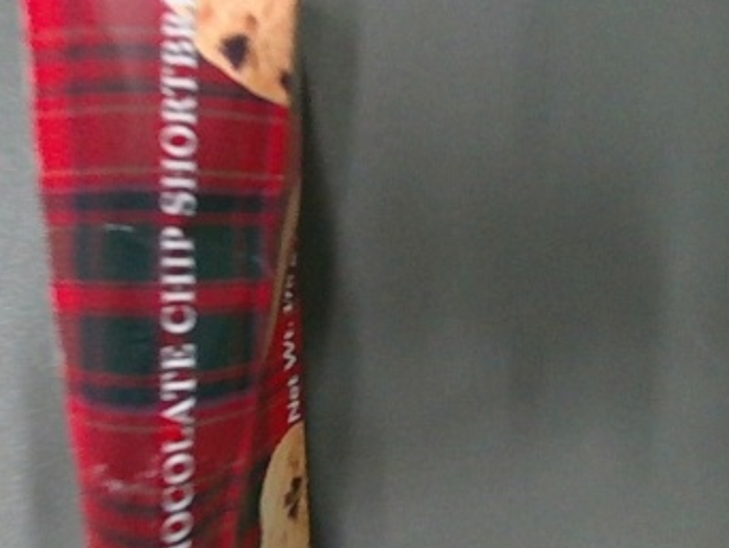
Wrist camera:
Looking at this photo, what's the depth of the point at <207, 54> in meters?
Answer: 0.12 m
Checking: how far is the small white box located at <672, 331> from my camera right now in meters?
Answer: not found
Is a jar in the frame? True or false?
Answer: false
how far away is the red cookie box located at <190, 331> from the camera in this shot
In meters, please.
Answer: 0.12 m
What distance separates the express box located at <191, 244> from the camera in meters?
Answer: not in the image
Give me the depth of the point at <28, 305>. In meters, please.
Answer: 0.20 m
